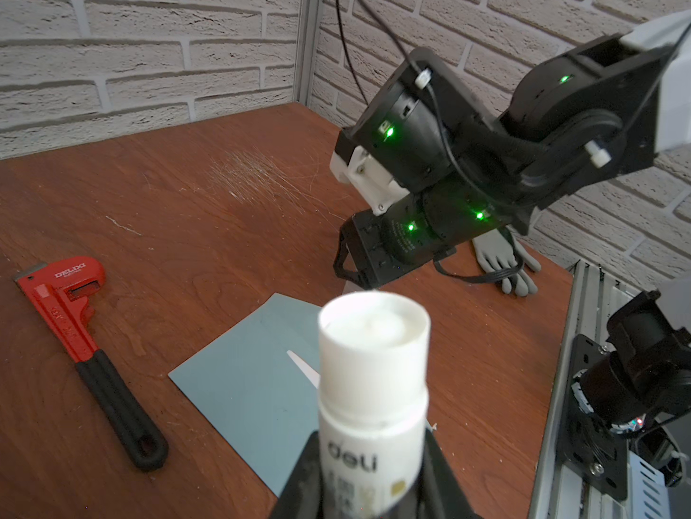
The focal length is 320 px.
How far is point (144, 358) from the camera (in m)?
0.298
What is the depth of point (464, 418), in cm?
34.9
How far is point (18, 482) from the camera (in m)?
0.222
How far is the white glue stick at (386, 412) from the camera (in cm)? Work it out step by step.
True span ≈ 2.3 cm
Opposite edges: (319, 412), (426, 412)
Apparent span = 426 − 319 = 107 px
Distance = focal length × true span ÷ apparent span = 320 × 2.3 ÷ 107 = 6.9 cm
